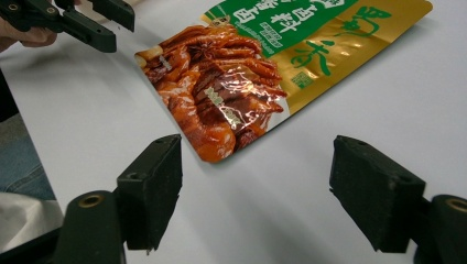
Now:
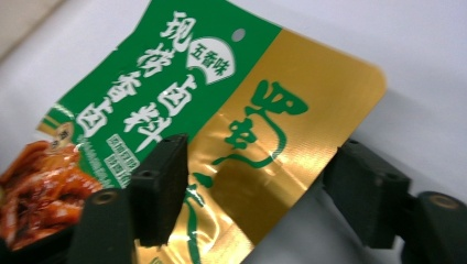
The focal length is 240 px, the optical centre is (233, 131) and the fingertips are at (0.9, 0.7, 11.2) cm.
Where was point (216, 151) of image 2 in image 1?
[335, 31]
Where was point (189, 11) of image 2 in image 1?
out of view
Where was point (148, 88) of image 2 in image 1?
[284, 7]
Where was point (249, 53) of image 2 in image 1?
out of view
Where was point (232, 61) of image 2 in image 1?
out of view
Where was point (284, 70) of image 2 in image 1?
[377, 2]
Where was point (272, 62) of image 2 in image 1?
out of view
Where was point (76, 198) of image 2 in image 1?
[240, 46]
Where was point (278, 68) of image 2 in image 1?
[372, 2]
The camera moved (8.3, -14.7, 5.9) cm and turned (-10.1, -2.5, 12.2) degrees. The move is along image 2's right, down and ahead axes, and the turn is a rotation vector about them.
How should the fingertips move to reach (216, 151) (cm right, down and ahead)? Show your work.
Match in image 1: (335, 31)
Lens distortion: small
With the camera's turn undone = (335, 31) rotated by (10.1, 2.5, -12.2) degrees = (328, -50)
Disparity in y = -50 - 151 = -201 px
Pixels from centre = -50 - 131 = -181 px
Depth = (focal length · move down - pixels from centre · move ahead) / disparity = (240 · (-14.7) - (-181) · 5.9) / (-201) = (-3528 - (-1067.9)) / (-201) = -2460.1 / (-201) = 12.2 cm
Right of the camera = (x - centre x) · depth / focal length = (216 - 233) · 12.2 / 240 = -0.9 cm
Down from the camera = (y - centre y) · depth / focal length = (151 - 131) · 12.2 / 240 = 1.0 cm
From the fingertips = (right, down, depth) - fingertips = (-0.9, 1.0, 12.2) - (0.9, 0.7, 11.2) = (-1.8, 0.3, 1.0) cm
Is that point where the fingertips would close? maybe
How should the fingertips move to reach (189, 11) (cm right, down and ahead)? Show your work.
Match in image 1: out of view, so can't triangulate
Depth by eye ≈ 15.6 cm
Right of the camera = (x - centre x) · depth / focal length = (189 - 233) · 15.6 / 240 = -2.9 cm
Down from the camera = (y - centre y) · depth / focal length = (11 - 131) · 15.6 / 240 = -7.8 cm
From the fingertips = (right, down, depth) - fingertips = (-2.9, -7.8, 15.6) - (0.9, 0.7, 11.2) = (-3.8, -8.5, 4.4) cm
Is that point where the fingertips would close? no
